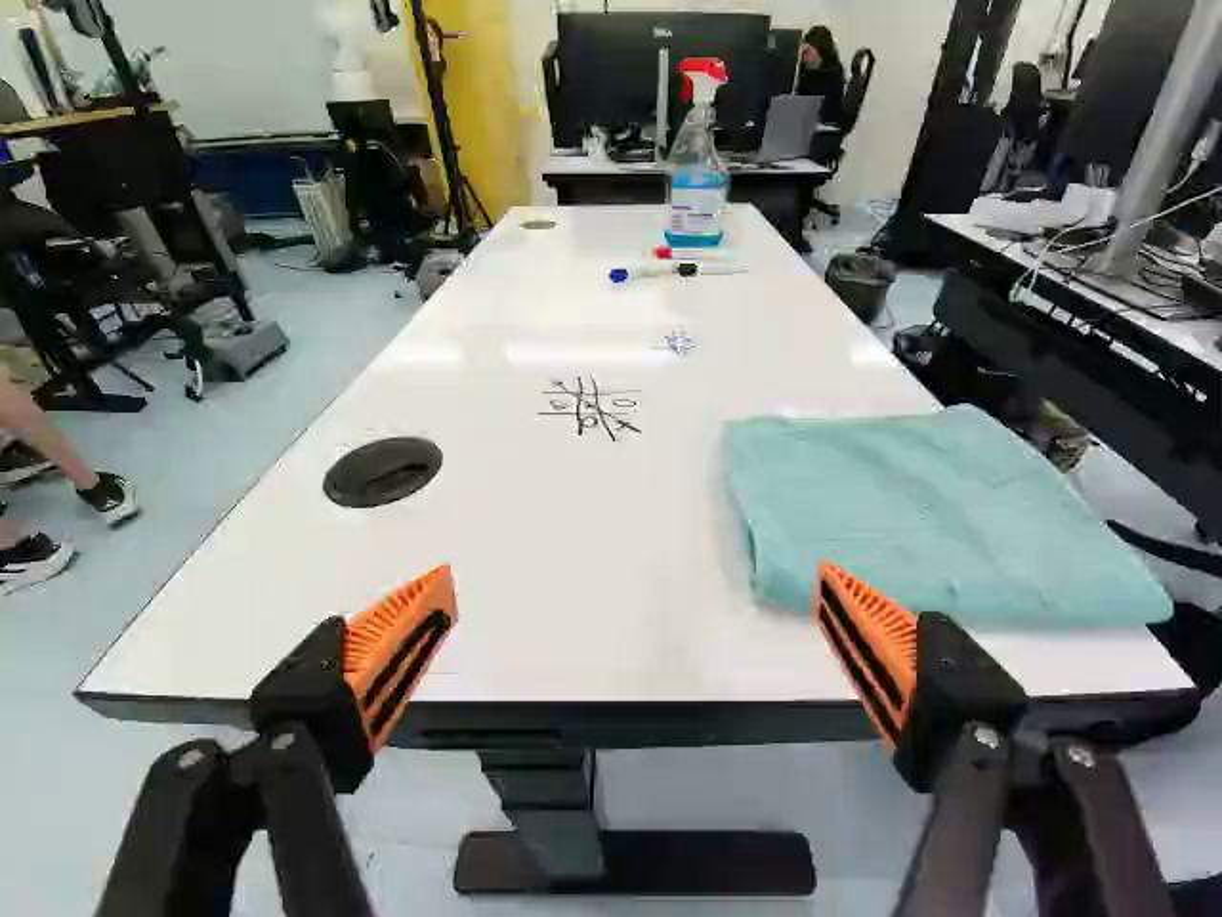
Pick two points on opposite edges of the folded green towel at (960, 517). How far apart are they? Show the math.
True size ~ 23.6 cm
Edges: (739, 517), (1098, 517)
Size in pixels = 1098 - 739 = 359 px
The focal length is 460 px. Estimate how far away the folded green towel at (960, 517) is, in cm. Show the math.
Depth = focal length * true size / size in pixels = 460 * 23.6 / 359 = 30.2 cm
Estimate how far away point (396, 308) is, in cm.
252.4
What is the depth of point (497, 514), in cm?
33.3
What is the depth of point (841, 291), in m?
2.05
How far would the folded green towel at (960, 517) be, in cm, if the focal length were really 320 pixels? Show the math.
Depth = focal length * true size / size in pixels = 320 * 23.6 / 359 = 21.0 cm
